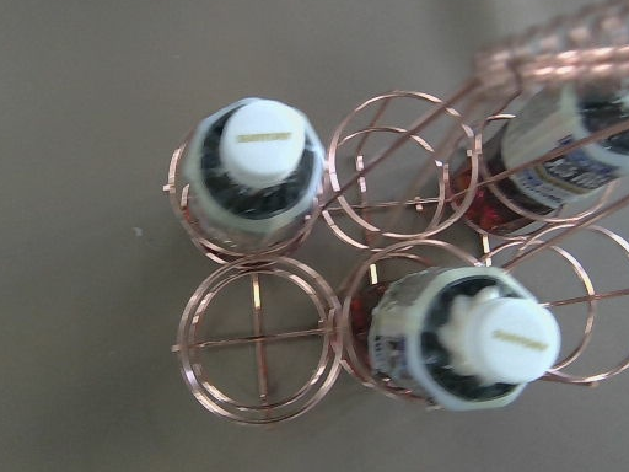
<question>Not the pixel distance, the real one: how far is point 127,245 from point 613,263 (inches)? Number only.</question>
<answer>14.5</answer>
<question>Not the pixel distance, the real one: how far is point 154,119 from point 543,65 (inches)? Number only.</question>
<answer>12.5</answer>
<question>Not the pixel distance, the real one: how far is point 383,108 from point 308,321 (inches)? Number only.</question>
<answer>6.9</answer>
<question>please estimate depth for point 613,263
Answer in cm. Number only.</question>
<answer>45.1</answer>
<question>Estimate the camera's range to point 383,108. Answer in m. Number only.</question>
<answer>0.449</answer>
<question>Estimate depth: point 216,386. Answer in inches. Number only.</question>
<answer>15.8</answer>
